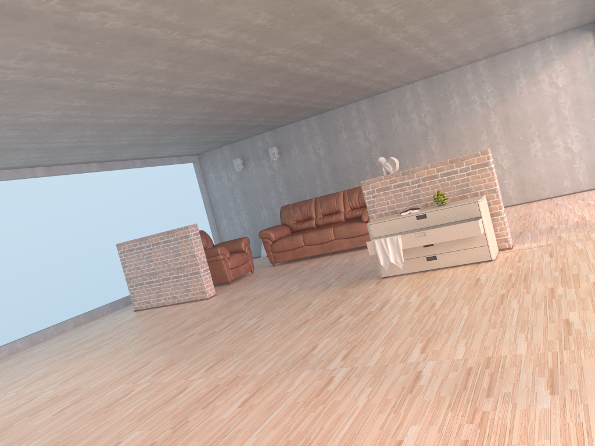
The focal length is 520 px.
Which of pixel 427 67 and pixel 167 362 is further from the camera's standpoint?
pixel 427 67

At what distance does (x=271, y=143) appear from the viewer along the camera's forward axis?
10.4 metres

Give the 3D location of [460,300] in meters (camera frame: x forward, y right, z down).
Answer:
(3.94, 1.25, 0.59)

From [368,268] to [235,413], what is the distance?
12.1 feet

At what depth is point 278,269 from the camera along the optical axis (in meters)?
8.29

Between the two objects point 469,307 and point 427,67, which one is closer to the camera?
point 469,307

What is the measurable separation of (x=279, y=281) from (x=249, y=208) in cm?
406

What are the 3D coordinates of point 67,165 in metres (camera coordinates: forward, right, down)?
(8.22, -3.68, -0.92)

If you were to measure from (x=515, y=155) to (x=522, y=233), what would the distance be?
2916 mm

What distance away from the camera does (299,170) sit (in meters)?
10.2

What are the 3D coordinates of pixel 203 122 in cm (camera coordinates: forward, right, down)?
(757, -139, -148)

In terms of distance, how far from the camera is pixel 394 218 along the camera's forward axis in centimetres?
531

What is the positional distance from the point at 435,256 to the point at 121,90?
3.48 metres

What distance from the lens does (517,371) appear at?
2495 mm

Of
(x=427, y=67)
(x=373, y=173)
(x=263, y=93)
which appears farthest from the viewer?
(x=373, y=173)

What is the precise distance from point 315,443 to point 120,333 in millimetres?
4598

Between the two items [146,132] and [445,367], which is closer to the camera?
[445,367]

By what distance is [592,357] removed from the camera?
244 centimetres

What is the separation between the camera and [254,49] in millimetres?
4674

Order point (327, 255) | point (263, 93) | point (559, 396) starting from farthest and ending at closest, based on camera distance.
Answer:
point (327, 255) > point (263, 93) > point (559, 396)

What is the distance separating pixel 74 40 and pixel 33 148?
11.3ft

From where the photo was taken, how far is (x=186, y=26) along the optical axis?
3714 millimetres

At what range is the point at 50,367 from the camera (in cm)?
537
